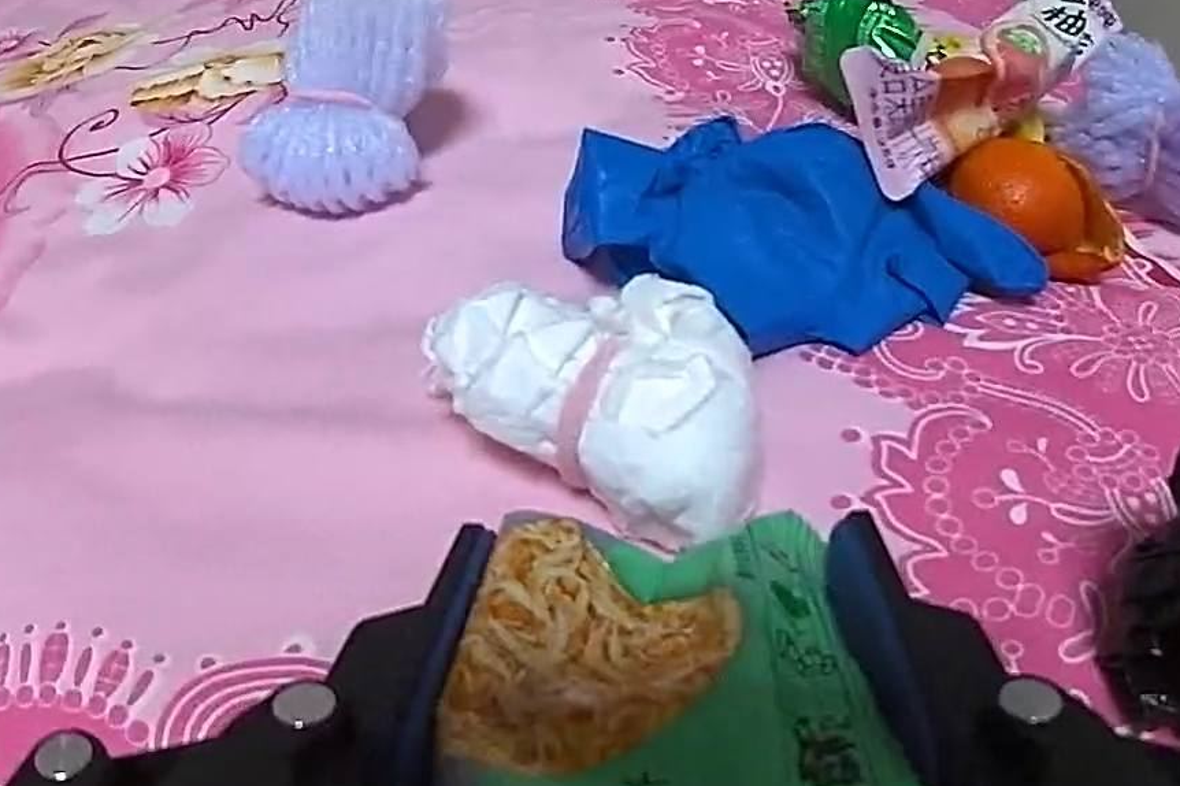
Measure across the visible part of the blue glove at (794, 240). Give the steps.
Real size: about 12.8 cm
Edge pixels: (564, 227), (1037, 254)
Size in pixels = sqrt((1037 - 564)^2 + (254 - 227)^2) = 474 px
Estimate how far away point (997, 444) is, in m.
0.17
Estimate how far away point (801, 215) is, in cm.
20.7
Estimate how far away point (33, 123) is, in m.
0.30
